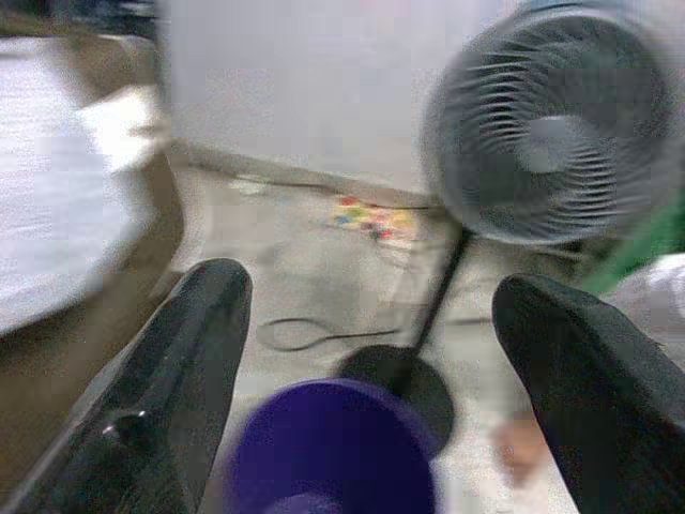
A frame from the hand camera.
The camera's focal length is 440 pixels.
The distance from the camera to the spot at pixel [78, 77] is 0.275 metres.
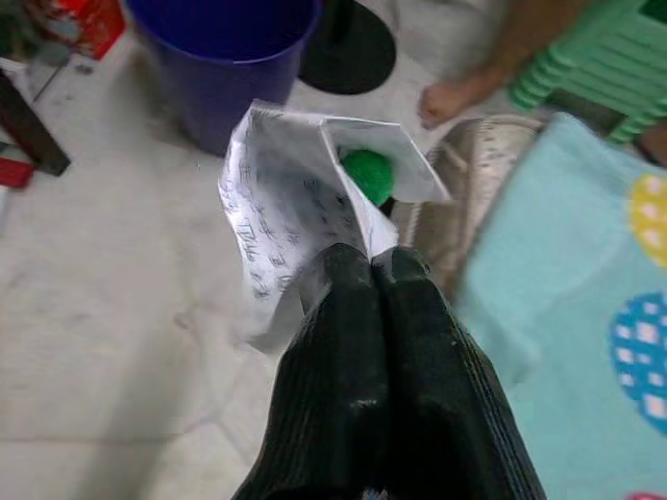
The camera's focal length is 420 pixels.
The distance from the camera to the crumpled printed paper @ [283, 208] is 0.122 metres.
